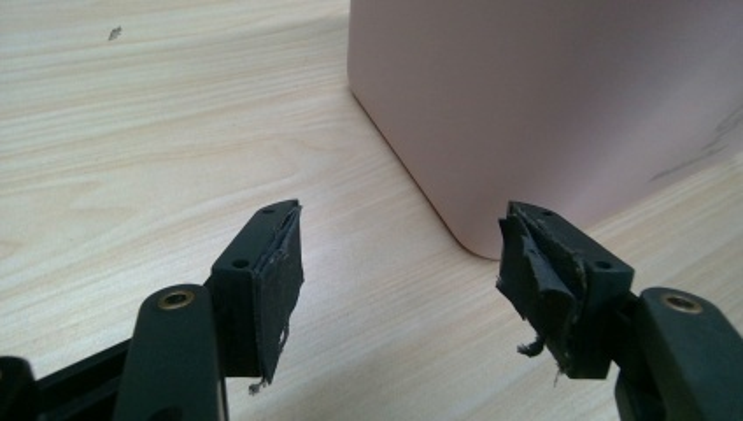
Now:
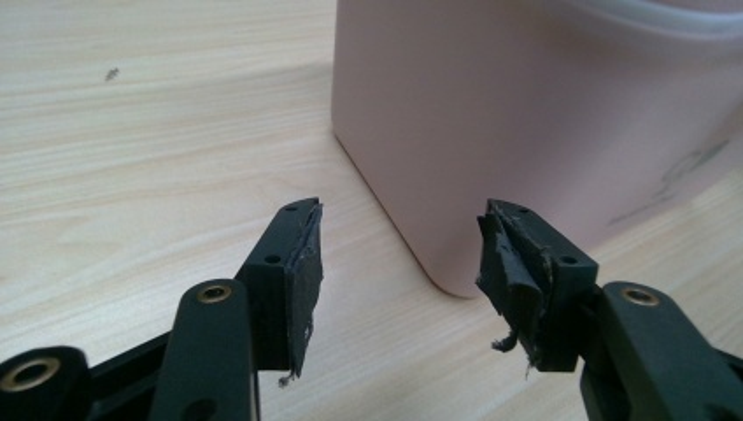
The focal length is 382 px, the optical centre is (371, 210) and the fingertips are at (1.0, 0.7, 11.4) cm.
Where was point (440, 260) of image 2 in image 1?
[467, 222]
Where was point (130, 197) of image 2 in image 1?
[142, 161]
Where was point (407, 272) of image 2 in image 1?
[433, 234]
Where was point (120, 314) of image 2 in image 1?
[139, 280]
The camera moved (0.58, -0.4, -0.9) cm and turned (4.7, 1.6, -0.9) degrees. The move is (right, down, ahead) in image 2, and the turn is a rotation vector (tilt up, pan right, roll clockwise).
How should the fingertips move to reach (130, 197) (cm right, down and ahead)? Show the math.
In image 1: (142, 161)
Lens distortion: small
With the camera's turn undone = (142, 161) rotated by (-4.7, -1.6, 0.9) degrees = (130, 188)
Parallax in y = 188 - 197 = -9 px, too small to triangulate
Depth ≈ 18.7 cm
Right of the camera = (x - centre x) · depth / focal length = (130 - 371) · 18.7 / 382 = -11.8 cm
Down from the camera = (y - centre y) · depth / focal length = (197 - 210) · 18.7 / 382 = -0.6 cm
From the fingertips = (right, down, depth) - fingertips = (-11.8, -0.6, 18.7) - (1.0, 0.7, 11.4) = (-12.8, -1.3, 7.3) cm
Between the fingers? no
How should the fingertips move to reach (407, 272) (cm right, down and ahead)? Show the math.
In image 1: (433, 234)
Lens distortion: small
With the camera's turn undone = (433, 234) rotated by (-4.7, -1.6, 0.9) degrees = (422, 266)
Parallax in x = 422 - 407 = 15 px
Pixels from centre = 422 - 371 = 51 px
Depth = (focal length · move right - pixels from centre · move ahead) / parallax = (382 · 0.58 - 51 · (-0.9)) / 15 = (221.56 - (-45.9)) / 15 = 267.46 / 15 = 17.8 cm
Right of the camera = (x - centre x) · depth / focal length = (407 - 371) · 17.8 / 382 = 1.7 cm
Down from the camera = (y - centre y) · depth / focal length = (272 - 210) · 17.8 / 382 = 2.9 cm
From the fingertips = (right, down, depth) - fingertips = (1.7, 2.9, 17.8) - (1.0, 0.7, 11.4) = (0.7, 2.2, 6.4) cm
Between the fingers? no
